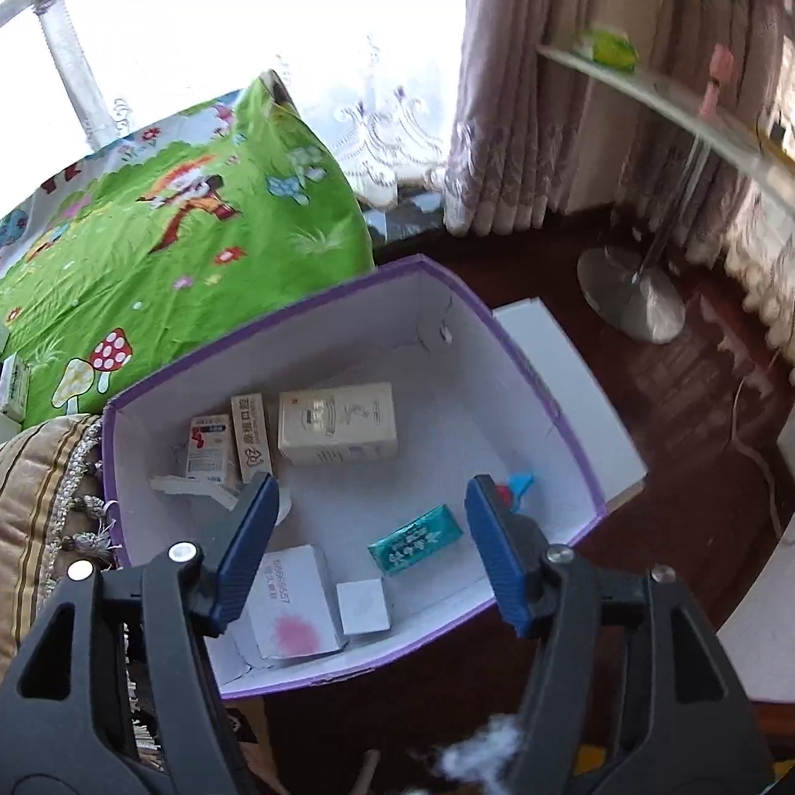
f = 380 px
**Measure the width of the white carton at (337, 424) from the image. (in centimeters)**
Approximately 6.3 centimeters.

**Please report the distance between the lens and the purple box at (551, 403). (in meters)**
Its depth is about 0.223 meters.

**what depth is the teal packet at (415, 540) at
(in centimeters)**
Its depth is about 27.3 centimeters.

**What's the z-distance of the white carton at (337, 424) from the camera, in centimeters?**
Roughly 29.9 centimeters from the viewpoint.

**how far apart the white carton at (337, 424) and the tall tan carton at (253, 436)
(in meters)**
That's roughly 0.085 meters.

